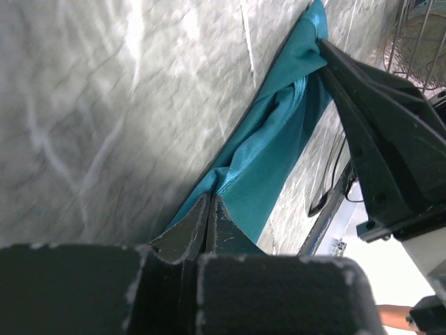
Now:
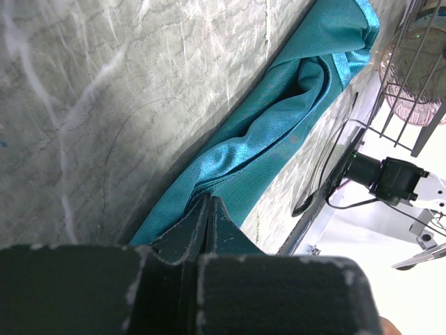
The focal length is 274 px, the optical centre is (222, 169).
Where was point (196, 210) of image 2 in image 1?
on the gripper
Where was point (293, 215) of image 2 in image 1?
[309, 215]
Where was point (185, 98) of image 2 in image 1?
[181, 141]
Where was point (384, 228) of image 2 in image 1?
hidden
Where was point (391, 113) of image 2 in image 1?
hidden
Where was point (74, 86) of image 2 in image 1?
[86, 157]
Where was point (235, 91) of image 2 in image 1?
[228, 122]
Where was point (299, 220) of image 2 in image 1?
[317, 218]
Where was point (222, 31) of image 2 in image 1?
[207, 78]
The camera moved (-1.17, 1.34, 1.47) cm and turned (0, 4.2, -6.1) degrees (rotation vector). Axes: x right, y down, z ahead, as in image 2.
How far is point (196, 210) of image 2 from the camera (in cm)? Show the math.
Same point in image 1: it moves with the camera, so can't triangulate
Estimated depth ≈ 11.6 cm
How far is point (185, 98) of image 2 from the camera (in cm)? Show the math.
Same point in image 1: (181, 141)
Lens distortion: small
Corrected for the turn = (181, 141) rotated by (0, -4.2, 6.1) degrees = (164, 135)
Parallax in y = 135 − 98 = 37 px
Pixels from centre = 135 − 169 = -34 px
Depth = (focal length × move down − pixels from centre × move ahead) / parallax = (274 × 1.34 − (-34) × 1.47) / 37 = (367.16 − (-49.98)) / 37 = 417.14 / 37 = 11.3 cm
